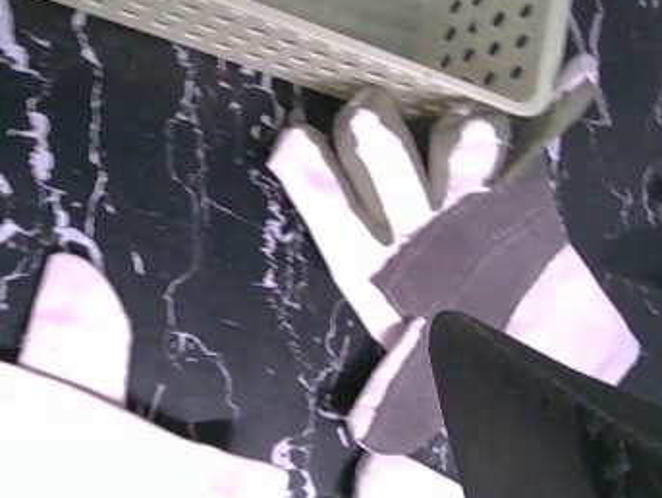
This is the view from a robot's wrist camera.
Next: the spot at pixel 35,72 or the spot at pixel 284,361, which is closer to the camera? the spot at pixel 35,72
Which of the basket at 180,22 or the spot at pixel 435,184 is the shorter distance from the camera? the basket at 180,22
Which of the spot at pixel 624,437 and the spot at pixel 192,375 is at the greater distance from the camera? the spot at pixel 192,375
So how far away from us is the spot at pixel 651,439 in this picture? (in cm) 9.0 cm
Quick one: depth of the spot at pixel 190,371? (in cm) 34.5 cm
